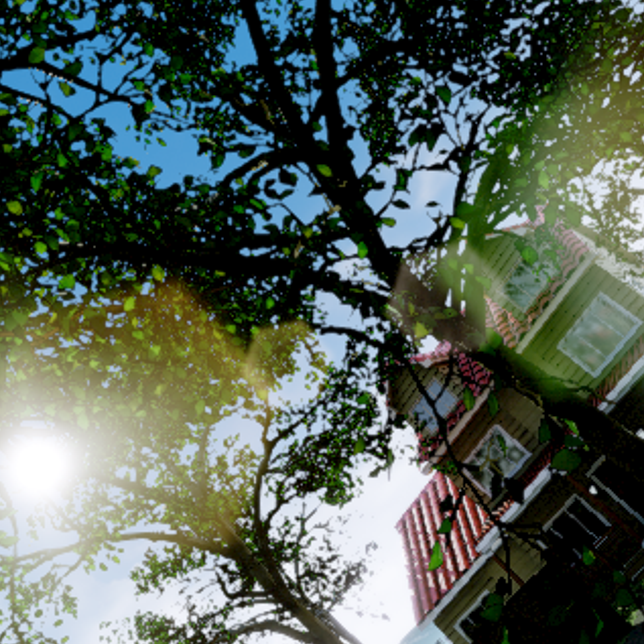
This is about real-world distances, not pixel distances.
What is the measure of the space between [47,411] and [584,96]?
276 inches

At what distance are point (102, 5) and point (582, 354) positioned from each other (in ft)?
47.9

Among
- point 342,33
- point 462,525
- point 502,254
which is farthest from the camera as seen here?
point 462,525

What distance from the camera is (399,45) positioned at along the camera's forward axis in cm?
1169

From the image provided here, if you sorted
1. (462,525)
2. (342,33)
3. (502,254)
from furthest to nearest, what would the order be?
1. (462,525)
2. (502,254)
3. (342,33)

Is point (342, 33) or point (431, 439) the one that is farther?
point (431, 439)

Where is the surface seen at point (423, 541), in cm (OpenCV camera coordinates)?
(386, 818, 2377)

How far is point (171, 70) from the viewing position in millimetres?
5968

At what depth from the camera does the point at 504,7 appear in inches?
476

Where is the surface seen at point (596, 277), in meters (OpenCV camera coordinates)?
(7.69, -1.22, 17.71)

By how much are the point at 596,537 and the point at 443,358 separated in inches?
276

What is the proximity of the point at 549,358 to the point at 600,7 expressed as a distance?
43.7ft

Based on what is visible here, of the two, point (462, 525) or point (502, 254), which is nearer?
point (502, 254)

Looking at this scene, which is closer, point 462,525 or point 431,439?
point 431,439

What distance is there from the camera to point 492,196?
30.8ft

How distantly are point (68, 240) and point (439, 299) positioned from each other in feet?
20.4

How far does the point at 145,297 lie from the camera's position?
652 centimetres

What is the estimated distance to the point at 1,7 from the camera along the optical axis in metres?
5.31

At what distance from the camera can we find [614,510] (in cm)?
1769

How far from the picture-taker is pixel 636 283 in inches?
760

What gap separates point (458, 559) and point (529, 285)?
31.1 ft

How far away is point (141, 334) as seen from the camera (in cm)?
690

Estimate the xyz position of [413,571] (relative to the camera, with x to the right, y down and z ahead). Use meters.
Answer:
(3.47, 9.27, 23.67)
